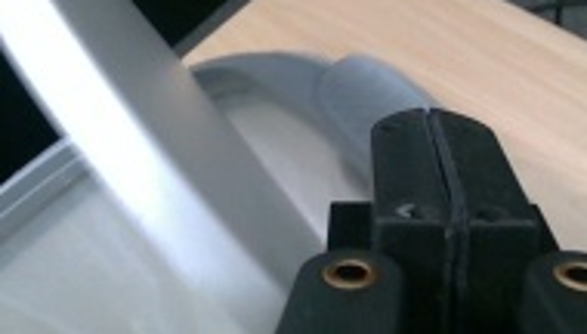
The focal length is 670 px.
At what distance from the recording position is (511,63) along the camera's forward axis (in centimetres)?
48.7

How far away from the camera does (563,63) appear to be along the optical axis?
47.0 cm

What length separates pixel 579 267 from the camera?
0.231 ft

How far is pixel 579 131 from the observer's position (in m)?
0.44

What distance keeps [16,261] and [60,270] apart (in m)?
0.01

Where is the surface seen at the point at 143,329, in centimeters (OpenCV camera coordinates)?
(-5.5, 6.0, 26.4)

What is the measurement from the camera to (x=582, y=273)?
7.0 centimetres

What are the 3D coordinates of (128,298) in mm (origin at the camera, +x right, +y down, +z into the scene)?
(-61, 49, 264)

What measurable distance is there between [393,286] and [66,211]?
0.695ft

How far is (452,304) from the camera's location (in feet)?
0.26

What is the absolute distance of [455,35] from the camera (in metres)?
0.52

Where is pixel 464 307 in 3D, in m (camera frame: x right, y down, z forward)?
(0.020, 0.016, 0.077)

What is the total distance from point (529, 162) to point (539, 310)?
39.7cm

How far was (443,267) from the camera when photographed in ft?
0.25

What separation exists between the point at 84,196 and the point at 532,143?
1.004 feet

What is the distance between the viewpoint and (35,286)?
0.26 m
